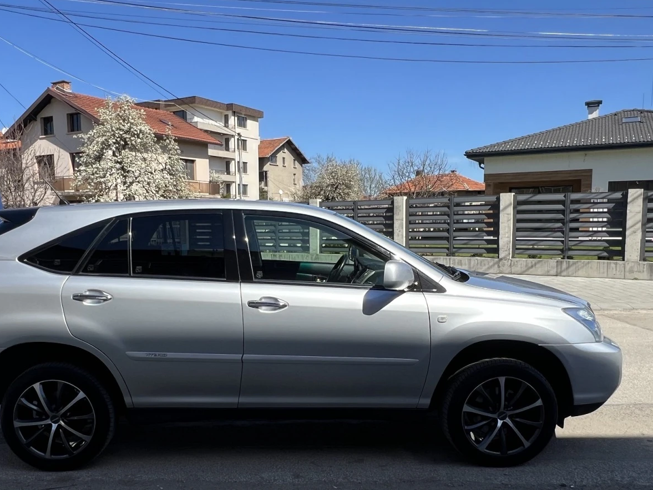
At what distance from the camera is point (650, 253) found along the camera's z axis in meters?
15.6

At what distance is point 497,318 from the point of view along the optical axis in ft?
13.0

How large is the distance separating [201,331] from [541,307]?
2.18 m

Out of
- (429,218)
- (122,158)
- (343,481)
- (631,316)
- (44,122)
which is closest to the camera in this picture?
(343,481)

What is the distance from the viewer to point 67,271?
3.89m

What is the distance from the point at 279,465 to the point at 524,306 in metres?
1.91

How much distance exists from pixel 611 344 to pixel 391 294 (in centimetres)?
156

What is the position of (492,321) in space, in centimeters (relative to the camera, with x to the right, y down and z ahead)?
(104, 48, 396)

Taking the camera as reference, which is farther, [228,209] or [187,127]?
[187,127]

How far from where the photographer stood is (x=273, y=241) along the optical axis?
4.22 metres

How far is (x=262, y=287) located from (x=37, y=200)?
25.5 meters

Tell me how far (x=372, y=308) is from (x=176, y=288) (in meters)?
1.24

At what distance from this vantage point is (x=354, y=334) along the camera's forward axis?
152 inches

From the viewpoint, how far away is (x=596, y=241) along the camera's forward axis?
53.0ft

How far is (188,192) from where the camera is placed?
3378 centimetres

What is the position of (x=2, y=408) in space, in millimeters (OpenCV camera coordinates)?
(-2058, 1038, 3786)

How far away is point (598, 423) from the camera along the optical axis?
5.15m

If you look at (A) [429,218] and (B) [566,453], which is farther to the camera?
(A) [429,218]

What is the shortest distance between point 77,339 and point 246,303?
1.08 meters

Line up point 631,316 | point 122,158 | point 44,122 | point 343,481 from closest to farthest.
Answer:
point 343,481
point 631,316
point 122,158
point 44,122

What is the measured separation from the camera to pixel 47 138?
39638 mm

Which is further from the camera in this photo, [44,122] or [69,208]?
[44,122]

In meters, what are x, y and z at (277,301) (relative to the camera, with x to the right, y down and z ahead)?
(-0.31, 0.35, 3.87)
